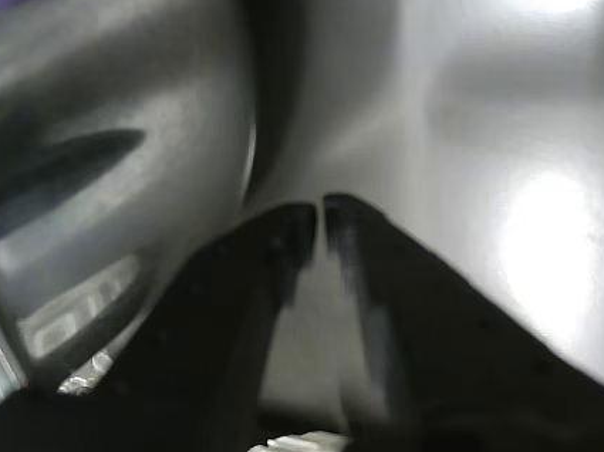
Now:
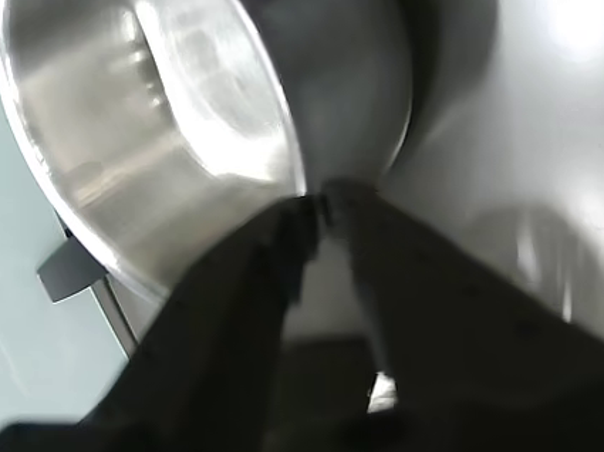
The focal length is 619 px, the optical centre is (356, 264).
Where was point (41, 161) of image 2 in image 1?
out of view
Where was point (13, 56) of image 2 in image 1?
out of view
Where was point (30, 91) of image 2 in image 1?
out of view
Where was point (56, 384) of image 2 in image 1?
out of view
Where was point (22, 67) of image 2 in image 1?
out of view
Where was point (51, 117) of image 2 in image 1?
out of view
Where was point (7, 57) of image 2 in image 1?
out of view
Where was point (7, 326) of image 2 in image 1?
out of view
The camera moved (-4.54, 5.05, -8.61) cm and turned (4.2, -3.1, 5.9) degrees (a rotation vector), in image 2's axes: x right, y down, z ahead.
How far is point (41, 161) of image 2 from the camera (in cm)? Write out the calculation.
Same point in image 1: out of view, so can't triangulate
Depth by eye ≈ 30.7 cm
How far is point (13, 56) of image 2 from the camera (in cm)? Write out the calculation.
Same point in image 1: out of view, so can't triangulate
Depth by eye ≈ 27.3 cm
